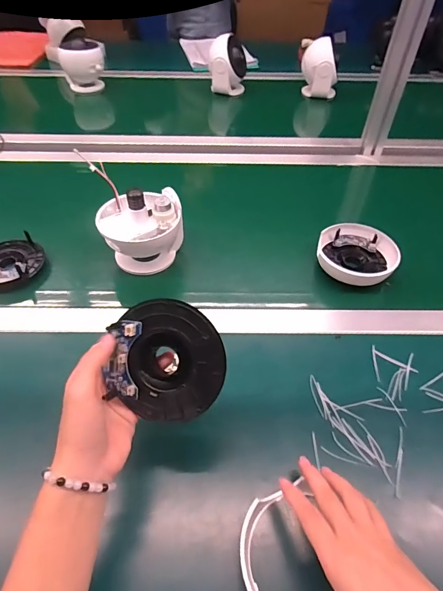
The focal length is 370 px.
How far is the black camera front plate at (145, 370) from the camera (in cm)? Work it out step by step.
Endpoints: (102, 367), (226, 367)
Real span ≈ 10.3 cm
Apparent span = 226 − 102 = 124 px
Distance from the camera = focal length × real span / apparent span = 370 × 10.3 / 124 = 30.7 cm
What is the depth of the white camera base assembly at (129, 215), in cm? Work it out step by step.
Endpoints: (74, 149), (166, 268)
Real span ≈ 22.8 cm
Apparent span = √((166 − 74)² + (268 − 149)²) = 150 px
Distance from the camera = focal length × real span / apparent span = 370 × 22.8 / 150 = 56.2 cm
